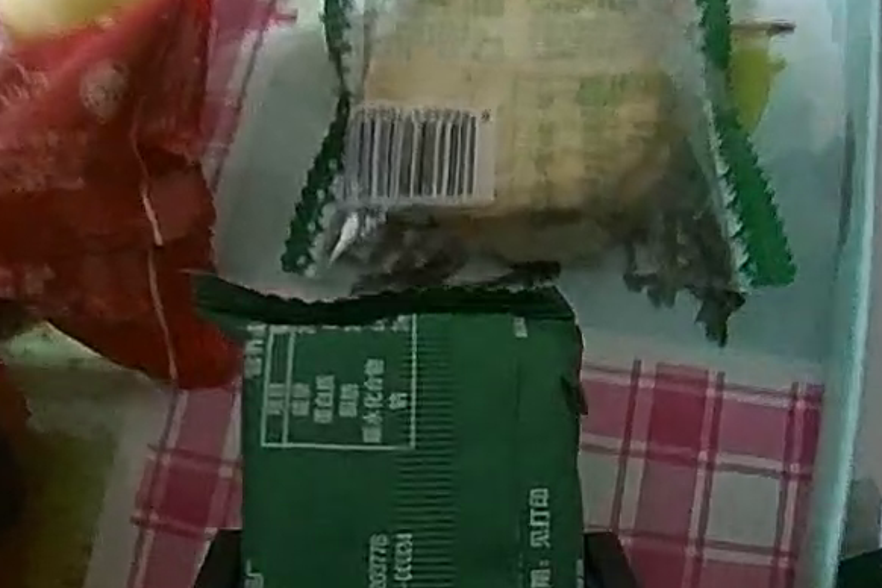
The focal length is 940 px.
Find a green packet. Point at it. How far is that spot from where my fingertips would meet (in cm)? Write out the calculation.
Where the fingertips would meet: pixel (411, 567), depth ≈ 12.9 cm
Green packet: pixel (408, 429), depth ≈ 10.9 cm
Forward = object depth − fingertip depth = 10.9 − 12.9 = -2.0 cm
Right of the fingertips ≈ -0.1 cm
Down from the fingertips ≈ -2.3 cm
Total distance = √(forward² + right² + down²) = √((-2.0)² + (-0.1)² + (-2.3)²) = 3.0 cm
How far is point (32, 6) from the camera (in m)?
0.156
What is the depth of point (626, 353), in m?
0.154
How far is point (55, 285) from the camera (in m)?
0.138
